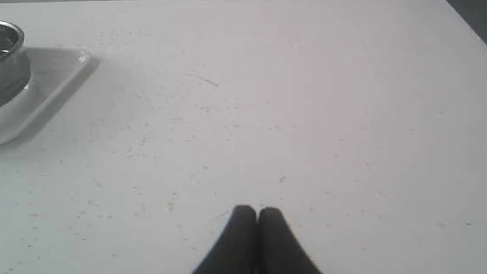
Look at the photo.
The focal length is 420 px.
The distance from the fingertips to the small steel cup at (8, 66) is 42.4 cm.
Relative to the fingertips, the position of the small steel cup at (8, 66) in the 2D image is higher.
